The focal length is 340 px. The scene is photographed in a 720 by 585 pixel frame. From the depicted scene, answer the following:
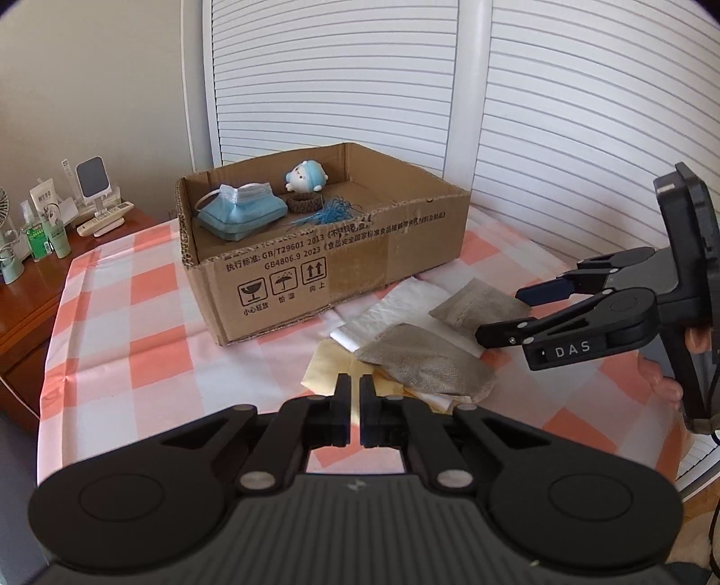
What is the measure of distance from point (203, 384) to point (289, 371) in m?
0.065

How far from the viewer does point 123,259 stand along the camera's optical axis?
344mm

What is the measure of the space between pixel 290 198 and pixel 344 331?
0.745 feet

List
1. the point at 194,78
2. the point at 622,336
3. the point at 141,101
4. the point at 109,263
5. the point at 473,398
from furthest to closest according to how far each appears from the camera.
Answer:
the point at 194,78 > the point at 141,101 > the point at 109,263 > the point at 473,398 > the point at 622,336

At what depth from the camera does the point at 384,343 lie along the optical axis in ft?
0.758

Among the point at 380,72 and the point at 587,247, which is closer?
the point at 587,247

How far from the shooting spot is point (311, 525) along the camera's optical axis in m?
0.047

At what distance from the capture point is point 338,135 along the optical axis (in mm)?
627

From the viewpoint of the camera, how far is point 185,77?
2.326ft

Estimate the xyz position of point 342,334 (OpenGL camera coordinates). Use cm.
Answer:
(-0.9, -2.2, -23.9)

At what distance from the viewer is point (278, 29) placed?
1.786 ft

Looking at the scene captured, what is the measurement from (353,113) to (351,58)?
11.4cm

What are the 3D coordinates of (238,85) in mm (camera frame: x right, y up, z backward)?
(-306, 568, -703)

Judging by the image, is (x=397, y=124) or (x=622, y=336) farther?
(x=397, y=124)

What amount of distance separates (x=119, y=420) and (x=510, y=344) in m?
0.279

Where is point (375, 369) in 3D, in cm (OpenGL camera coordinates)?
(1.3, -4.3, -21.5)

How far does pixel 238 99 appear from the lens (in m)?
0.728

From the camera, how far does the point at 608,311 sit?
0.148m

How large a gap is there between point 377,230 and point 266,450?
21.0 cm

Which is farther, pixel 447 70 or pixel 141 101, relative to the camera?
pixel 141 101

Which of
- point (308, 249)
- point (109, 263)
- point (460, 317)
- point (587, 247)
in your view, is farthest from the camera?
point (587, 247)

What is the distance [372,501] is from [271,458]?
2.6cm

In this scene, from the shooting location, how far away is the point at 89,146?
59.1 centimetres
